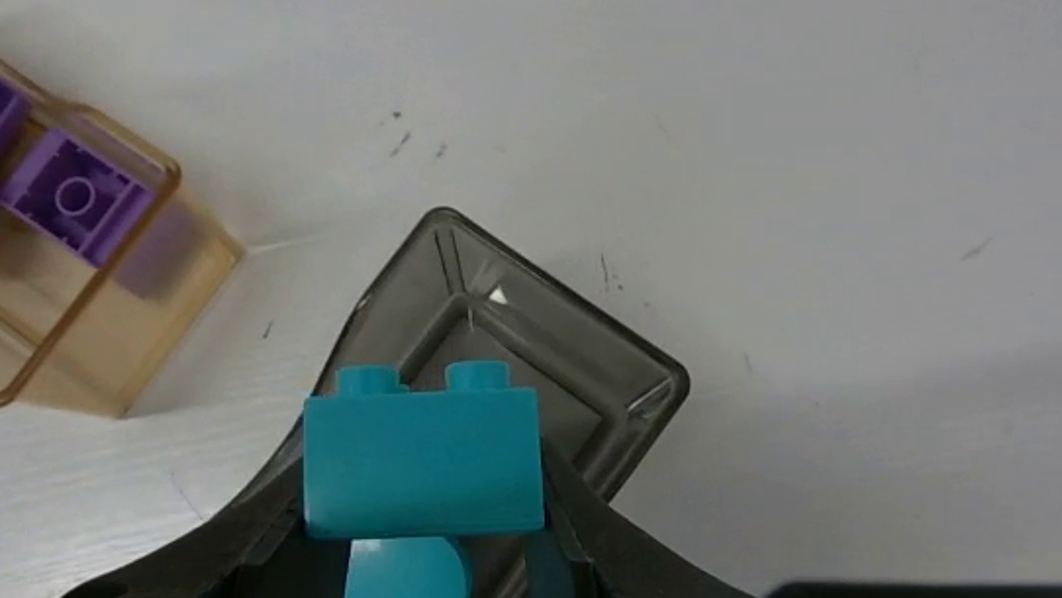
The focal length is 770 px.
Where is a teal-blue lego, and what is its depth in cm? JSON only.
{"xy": [400, 461], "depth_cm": 10.2}
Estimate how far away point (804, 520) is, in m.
0.240
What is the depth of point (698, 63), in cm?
27.2
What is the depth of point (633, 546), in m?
0.092
